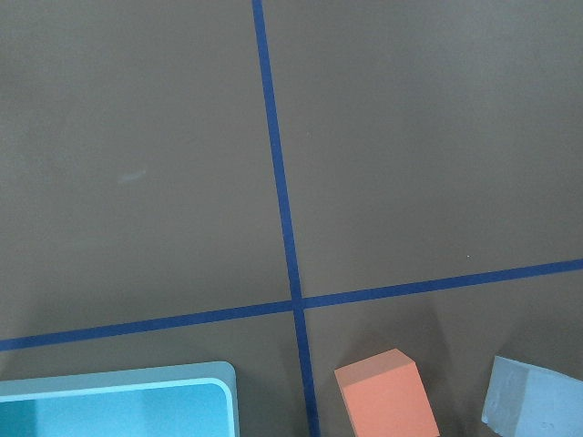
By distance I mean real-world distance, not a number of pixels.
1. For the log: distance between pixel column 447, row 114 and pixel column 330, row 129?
Best guess: 12 cm.
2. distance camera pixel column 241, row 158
I'd estimate 41 cm.
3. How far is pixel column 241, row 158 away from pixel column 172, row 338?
~18 cm
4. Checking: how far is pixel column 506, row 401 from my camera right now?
About 37 cm from the camera.
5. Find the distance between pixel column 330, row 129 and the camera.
It's roughly 42 cm from the lens.
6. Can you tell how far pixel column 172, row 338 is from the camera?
Around 39 cm.
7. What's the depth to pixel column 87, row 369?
It's roughly 39 cm from the lens.
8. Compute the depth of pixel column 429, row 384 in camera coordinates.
39 cm.
